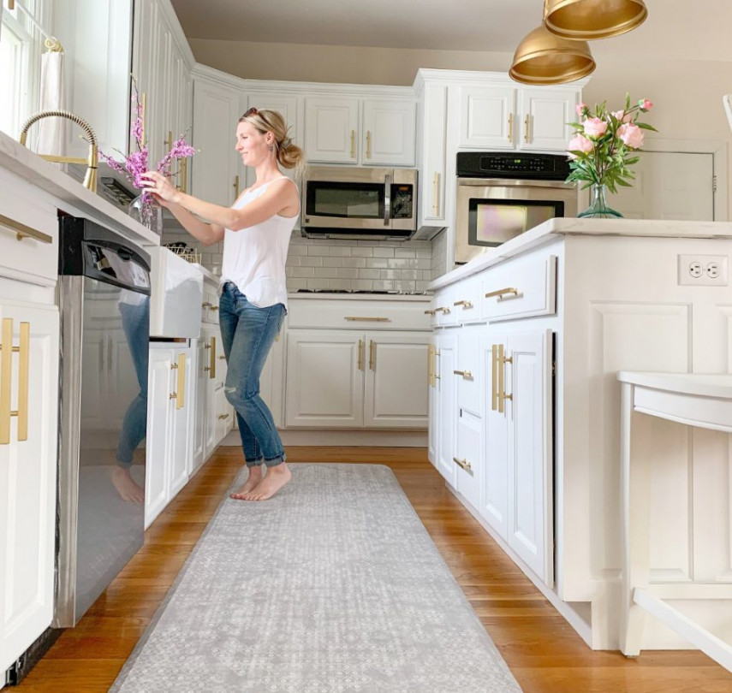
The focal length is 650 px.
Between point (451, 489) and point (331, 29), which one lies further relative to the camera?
point (331, 29)

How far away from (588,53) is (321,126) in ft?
7.60

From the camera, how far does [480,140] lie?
412cm

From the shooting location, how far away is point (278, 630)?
1370mm

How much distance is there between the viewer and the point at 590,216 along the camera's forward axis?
1.78 metres

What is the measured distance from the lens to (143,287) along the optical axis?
1.61m

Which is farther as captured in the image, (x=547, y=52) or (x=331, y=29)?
(x=331, y=29)

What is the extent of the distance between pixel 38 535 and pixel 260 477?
1607 mm

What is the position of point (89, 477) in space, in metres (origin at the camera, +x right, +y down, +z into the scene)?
(-0.55, 0.26, 1.28)

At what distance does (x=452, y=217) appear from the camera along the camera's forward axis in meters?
4.10

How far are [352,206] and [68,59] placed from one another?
186 cm

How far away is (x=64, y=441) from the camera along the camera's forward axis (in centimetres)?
119

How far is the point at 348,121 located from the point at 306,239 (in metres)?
0.83

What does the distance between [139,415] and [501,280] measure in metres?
1.05

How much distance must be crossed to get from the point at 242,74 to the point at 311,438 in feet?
8.41

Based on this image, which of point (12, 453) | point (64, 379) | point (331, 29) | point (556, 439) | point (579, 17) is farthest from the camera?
point (331, 29)

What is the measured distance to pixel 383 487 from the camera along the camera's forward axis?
280 centimetres

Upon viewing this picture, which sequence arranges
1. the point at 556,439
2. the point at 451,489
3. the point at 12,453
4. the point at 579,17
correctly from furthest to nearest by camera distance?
the point at 451,489
the point at 579,17
the point at 556,439
the point at 12,453

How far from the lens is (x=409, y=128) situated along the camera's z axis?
13.9 feet

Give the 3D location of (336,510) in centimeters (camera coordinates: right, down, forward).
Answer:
(-11, 60, 239)

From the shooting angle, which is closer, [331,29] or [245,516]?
[245,516]

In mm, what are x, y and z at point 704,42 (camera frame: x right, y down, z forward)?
(2366, -2129, 4531)

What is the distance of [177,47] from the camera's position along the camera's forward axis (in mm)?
3559
